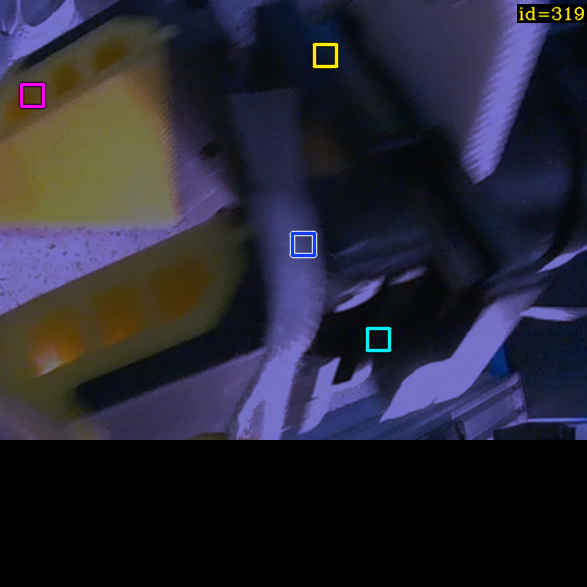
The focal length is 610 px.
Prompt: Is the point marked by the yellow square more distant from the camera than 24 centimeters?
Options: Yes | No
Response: No

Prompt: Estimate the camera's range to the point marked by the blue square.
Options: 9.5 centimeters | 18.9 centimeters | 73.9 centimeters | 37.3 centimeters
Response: 9.5 centimeters

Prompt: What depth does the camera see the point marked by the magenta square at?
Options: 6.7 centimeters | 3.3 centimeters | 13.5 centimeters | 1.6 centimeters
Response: 13.5 centimeters

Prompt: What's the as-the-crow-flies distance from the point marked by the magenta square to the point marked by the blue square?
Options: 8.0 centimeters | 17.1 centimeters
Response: 8.0 centimeters

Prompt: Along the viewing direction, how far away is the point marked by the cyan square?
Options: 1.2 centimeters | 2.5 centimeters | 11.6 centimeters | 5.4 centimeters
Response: 11.6 centimeters

